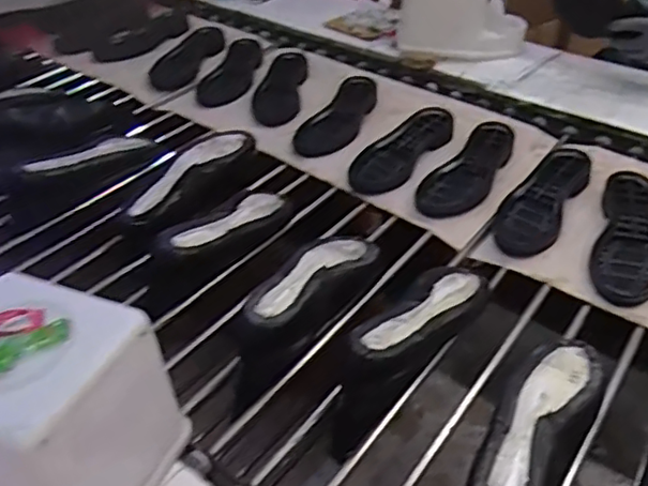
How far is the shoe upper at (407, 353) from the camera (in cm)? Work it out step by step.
Opposite edges: (485, 278), (329, 452)
Physical span ≈ 25.2 cm
Apparent span = sqrt((485 - 329)^2 + (452 - 278)^2) = 234 px
Focal length ≈ 630 px
Distance from the camera = focal length * physical span / apparent span = 630 * 25.2 / 234 = 67.8 cm
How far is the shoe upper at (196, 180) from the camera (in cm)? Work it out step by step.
Opposite edges: (129, 228), (243, 131)
Physical span ≈ 22.0 cm
Apparent span = sqrt((243 - 129)^2 + (228 - 131)^2) = 150 px
Distance from the camera = focal length * physical span / apparent span = 630 * 22.0 / 150 = 92.4 cm
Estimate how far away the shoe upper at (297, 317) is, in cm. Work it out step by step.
Opposite edges: (380, 252), (232, 407)
Physical span ≈ 24.6 cm
Apparent span = sqrt((380 - 232)^2 + (407 - 252)^2) = 214 px
Distance from the camera = focal length * physical span / apparent span = 630 * 24.6 / 214 = 72.4 cm
